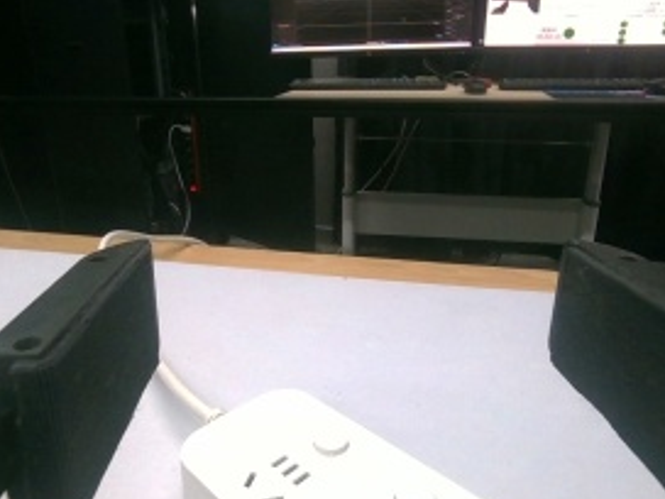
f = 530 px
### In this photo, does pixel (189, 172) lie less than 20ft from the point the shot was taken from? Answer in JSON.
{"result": true}

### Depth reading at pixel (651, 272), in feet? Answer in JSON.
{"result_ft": 0.3}

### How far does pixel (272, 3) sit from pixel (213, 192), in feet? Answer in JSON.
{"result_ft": 2.9}

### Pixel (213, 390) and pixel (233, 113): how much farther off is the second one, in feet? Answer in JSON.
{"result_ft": 2.8}

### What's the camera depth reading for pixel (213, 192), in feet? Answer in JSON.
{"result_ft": 7.6}

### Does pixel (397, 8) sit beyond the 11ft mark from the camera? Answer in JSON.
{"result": false}

